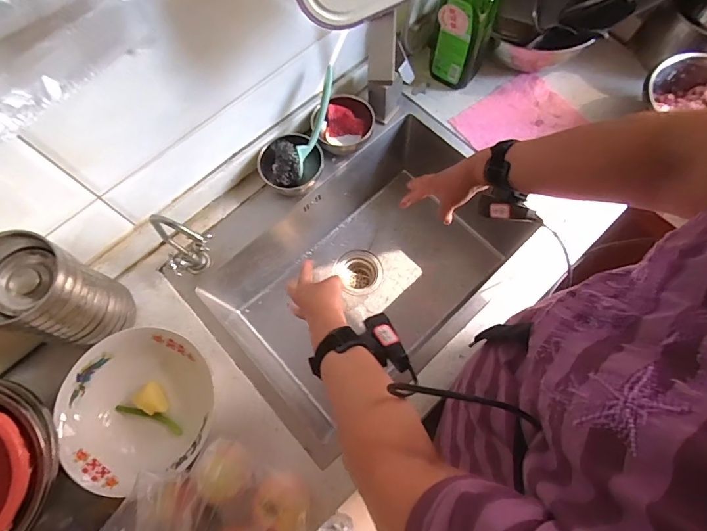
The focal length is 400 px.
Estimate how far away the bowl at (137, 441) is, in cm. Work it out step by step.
Opposite edges: (127, 328), (126, 496)
Actual size: about 25.6 cm
Size in the image = sqrt((127 - 126)^2 + (496 - 328)^2) = 168 px
Distance = focal length * actual size / size in the image = 400 * 25.6 / 168 = 61.0 cm
